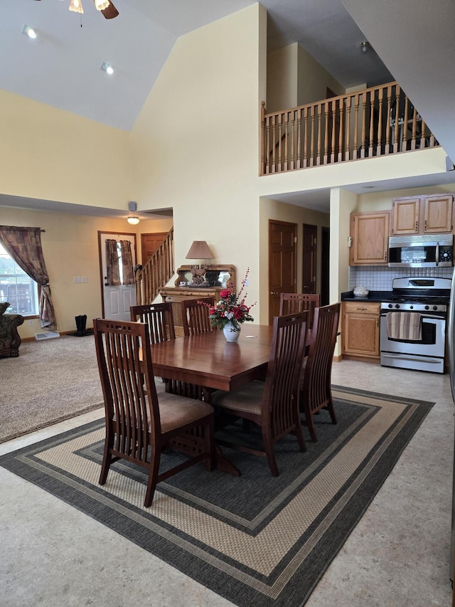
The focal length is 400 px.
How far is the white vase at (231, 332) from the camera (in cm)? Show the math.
Edges: (230, 321), (230, 342)
True span ≈ 17.3 cm
Apparent span = 342 - 321 = 21 px
Depth = focal length · true span / apparent span = 400 · 17.3 / 21 = 329.5 cm
